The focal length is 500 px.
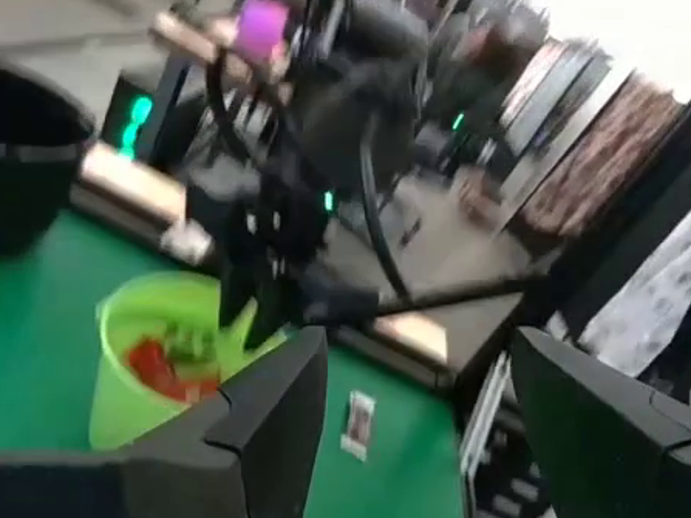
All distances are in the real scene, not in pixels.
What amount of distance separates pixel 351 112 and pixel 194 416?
255mm

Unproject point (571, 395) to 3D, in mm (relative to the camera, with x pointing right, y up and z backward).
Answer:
(36, -22, -77)

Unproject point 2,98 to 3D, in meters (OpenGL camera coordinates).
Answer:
(-0.359, 0.169, -0.549)

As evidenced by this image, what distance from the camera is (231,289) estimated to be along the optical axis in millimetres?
409

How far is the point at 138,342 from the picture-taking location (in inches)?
17.52

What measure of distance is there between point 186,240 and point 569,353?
619 mm

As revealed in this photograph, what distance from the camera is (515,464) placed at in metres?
0.700

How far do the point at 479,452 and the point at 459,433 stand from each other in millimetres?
45

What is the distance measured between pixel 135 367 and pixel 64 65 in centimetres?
305.3

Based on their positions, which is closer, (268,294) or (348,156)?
(348,156)

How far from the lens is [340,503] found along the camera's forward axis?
477mm

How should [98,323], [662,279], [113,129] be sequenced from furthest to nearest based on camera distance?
[662,279], [113,129], [98,323]

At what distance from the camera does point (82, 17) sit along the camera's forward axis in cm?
361.4

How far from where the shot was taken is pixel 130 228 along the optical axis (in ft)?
2.082

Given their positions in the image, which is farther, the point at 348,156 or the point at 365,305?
the point at 365,305

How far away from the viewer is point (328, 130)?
299mm

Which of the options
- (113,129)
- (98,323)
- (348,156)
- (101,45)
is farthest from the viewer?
(101,45)

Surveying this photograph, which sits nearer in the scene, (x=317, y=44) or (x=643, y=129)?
(x=317, y=44)

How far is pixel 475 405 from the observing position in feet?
2.157

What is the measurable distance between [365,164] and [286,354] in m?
0.226

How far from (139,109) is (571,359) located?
7.267ft

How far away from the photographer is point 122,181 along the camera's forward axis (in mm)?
711

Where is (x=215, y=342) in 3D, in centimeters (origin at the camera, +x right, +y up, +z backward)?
(-12.1, -7.8, -47.8)
